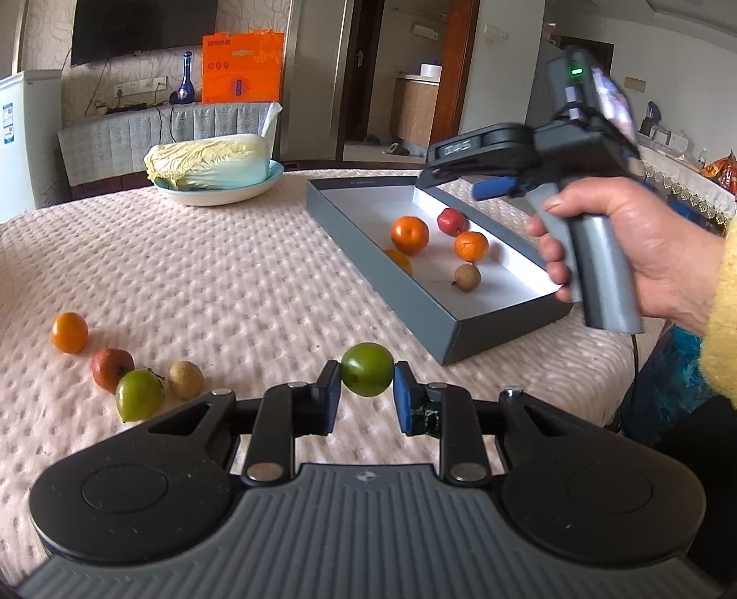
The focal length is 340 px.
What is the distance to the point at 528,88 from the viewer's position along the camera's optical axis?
8.241 ft

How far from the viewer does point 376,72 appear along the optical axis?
3082 millimetres

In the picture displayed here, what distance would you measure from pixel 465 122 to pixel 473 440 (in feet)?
9.565

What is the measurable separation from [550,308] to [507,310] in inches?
2.86

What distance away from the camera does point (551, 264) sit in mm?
212

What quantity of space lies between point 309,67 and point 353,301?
82.10 inches

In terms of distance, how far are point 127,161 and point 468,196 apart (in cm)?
166.8

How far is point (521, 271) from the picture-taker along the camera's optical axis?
1.156 feet

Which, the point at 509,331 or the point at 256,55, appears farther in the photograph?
the point at 256,55

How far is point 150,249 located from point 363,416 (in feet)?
0.953

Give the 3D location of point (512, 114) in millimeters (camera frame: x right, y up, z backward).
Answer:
(1311, 1573, -2630)

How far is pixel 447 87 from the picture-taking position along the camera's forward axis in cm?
238.2

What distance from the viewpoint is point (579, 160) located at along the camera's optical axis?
18.2cm

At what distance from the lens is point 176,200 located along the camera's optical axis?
0.399 meters

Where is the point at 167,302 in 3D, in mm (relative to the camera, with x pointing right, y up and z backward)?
(-168, -11, -255)

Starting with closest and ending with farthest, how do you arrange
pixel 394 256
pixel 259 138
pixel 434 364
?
1. pixel 434 364
2. pixel 394 256
3. pixel 259 138

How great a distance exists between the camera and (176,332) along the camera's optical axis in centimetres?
22.9

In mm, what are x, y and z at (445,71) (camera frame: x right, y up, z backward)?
(631, 1763, -2343)

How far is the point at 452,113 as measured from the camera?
242.6 centimetres

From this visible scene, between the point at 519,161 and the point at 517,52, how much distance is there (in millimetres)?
3059

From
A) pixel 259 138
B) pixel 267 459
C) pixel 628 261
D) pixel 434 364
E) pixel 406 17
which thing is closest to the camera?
pixel 267 459

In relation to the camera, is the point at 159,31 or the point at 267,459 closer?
the point at 267,459

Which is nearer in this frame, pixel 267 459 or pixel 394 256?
pixel 267 459
